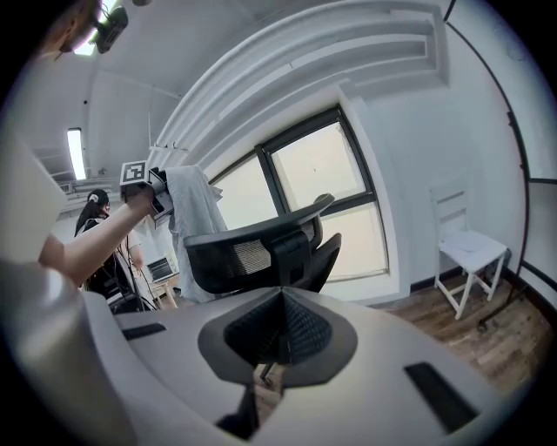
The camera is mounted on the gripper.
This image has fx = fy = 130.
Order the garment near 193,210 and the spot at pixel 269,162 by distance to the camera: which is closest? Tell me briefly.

Pretty sure it's the garment near 193,210.

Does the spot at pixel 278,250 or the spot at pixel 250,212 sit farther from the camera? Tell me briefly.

The spot at pixel 250,212 is the more distant one.

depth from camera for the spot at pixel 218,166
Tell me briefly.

It's 1425mm away.

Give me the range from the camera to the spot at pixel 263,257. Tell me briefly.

Somewhere near 218mm.

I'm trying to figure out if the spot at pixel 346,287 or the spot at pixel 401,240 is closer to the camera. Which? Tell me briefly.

The closer one is the spot at pixel 401,240.

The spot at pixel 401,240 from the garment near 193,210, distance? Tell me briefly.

It comes to 1160mm.

